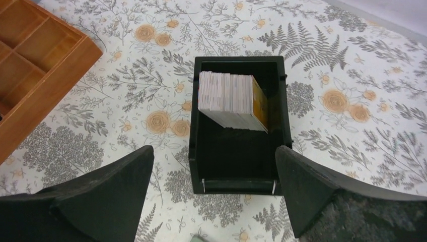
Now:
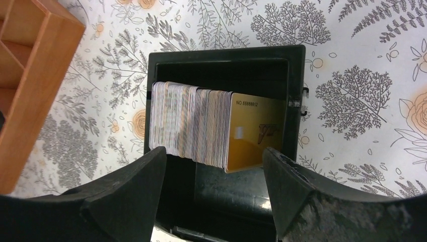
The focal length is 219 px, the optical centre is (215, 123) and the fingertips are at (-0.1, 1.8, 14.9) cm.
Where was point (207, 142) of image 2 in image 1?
[239, 101]
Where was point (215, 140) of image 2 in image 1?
[244, 100]
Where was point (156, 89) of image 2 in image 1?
[203, 74]
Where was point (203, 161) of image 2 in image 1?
[237, 111]
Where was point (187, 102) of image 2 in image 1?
[224, 80]
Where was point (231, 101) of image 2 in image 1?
[252, 80]
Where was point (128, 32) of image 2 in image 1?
[145, 58]
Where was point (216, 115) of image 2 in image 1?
[244, 87]
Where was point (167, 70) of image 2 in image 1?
[208, 66]
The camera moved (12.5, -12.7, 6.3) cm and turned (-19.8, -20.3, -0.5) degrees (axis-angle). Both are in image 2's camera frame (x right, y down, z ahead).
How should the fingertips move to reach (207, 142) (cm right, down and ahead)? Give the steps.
In image 1: (239, 101)
Lens distortion: small
Corrected for the turn = (239, 101) rotated by (19.8, 20.3, 0.5) degrees = (334, 10)
Parallax in y = 10 - 142 = -132 px
Pixels from centre = 10 - 123 = -113 px
Depth = (focal length * move down - pixels from centre * move ahead) / parallax = (219 * (-12.7) - (-113) * 6.3) / (-132) = (-2781.3 - (-711.9)) / (-132) = -2069.4 / (-132) = 15.7 cm
Right of the camera = (x - centre x) * depth / focal length = (207 - 215) * 15.7 / 219 = -0.6 cm
Down from the camera = (y - centre y) * depth / focal length = (142 - 123) * 15.7 / 219 = 1.4 cm
Offset = (right, down, depth) - fingertips = (-0.6, 1.4, 15.7) - (-0.1, 1.8, 14.9) = (-0.5, -0.4, 0.8) cm
Between the fingers? maybe
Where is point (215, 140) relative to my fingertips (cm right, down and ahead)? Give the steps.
In image 1: (244, 100)
Lens distortion: small
Corrected for the turn = (244, 100) rotated by (19.8, 20.3, 0.5) degrees = (341, 8)
Parallax in y = 8 - 140 = -132 px
Pixels from centre = 8 - 123 = -115 px
Depth = (focal length * move down - pixels from centre * move ahead) / parallax = (219 * (-12.7) - (-115) * 6.3) / (-132) = (-2781.3 - (-724.5)) / (-132) = -2056.8 / (-132) = 15.6 cm
Right of the camera = (x - centre x) * depth / focal length = (215 - 215) * 15.6 / 219 = 0.0 cm
Down from the camera = (y - centre y) * depth / focal length = (140 - 123) * 15.6 / 219 = 1.2 cm
Offset = (right, down, depth) - fingertips = (0.0, 1.2, 15.6) - (-0.1, 1.8, 14.9) = (0.1, -0.6, 0.7) cm
Between the fingers? maybe
